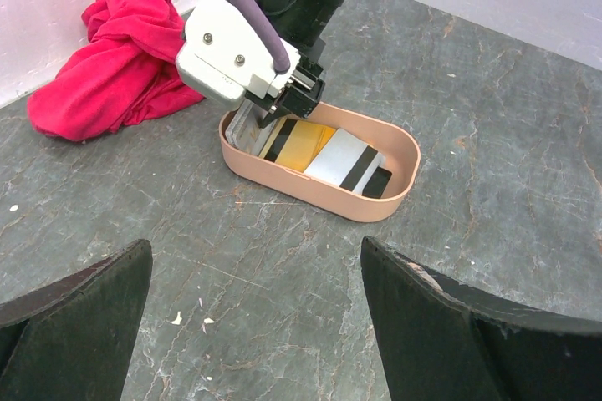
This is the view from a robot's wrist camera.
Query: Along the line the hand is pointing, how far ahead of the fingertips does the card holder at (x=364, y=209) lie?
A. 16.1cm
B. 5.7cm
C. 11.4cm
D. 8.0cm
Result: C
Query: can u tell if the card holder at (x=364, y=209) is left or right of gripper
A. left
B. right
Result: B
